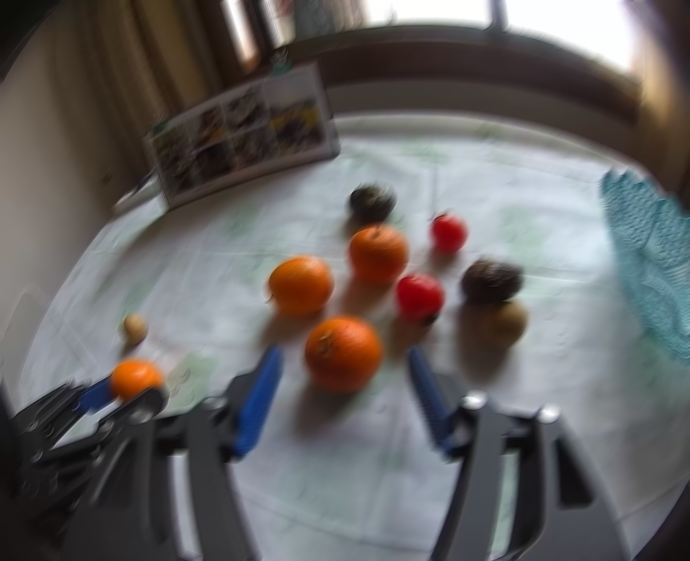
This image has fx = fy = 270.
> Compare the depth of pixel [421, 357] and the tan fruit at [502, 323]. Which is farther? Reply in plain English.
Of the pair pixel [421, 357] and the tan fruit at [502, 323], the one farther out is the tan fruit at [502, 323].
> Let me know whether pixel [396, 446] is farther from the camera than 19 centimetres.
no
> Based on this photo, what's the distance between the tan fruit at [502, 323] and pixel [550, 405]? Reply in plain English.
The real-world distance between the tan fruit at [502, 323] and pixel [550, 405] is approximately 5.7 centimetres.
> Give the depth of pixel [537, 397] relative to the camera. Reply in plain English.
The estimated depth of pixel [537, 397] from the camera is 10.5 centimetres.
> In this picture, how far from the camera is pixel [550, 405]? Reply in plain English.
Pixel [550, 405] lies at roughly 9.9 centimetres from the camera.
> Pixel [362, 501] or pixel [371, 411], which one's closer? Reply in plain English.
Of pixel [371, 411] and pixel [362, 501], the shallower in depth is pixel [362, 501].
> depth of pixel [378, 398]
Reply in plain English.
Looking through the camera, pixel [378, 398] is about 13.0 centimetres away.
